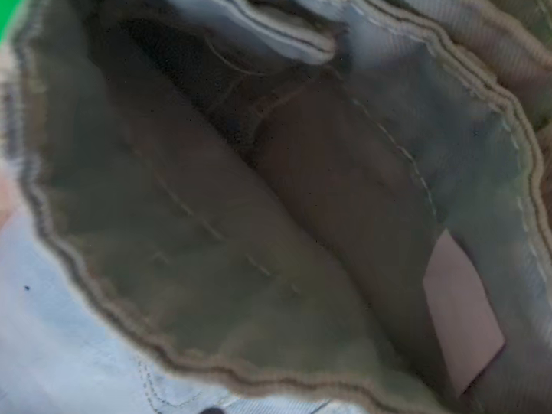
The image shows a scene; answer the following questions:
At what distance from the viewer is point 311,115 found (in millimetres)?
156

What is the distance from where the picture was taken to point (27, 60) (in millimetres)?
109

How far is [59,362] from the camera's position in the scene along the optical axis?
288 mm

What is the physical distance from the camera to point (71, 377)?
288 millimetres

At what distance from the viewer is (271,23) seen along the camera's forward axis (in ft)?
0.39

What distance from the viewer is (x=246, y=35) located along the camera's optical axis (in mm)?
126

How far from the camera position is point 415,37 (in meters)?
0.11

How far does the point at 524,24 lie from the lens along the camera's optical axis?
111mm

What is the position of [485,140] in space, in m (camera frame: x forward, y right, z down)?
(0.109, 0.047, -0.014)

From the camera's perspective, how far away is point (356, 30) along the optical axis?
11.6 cm
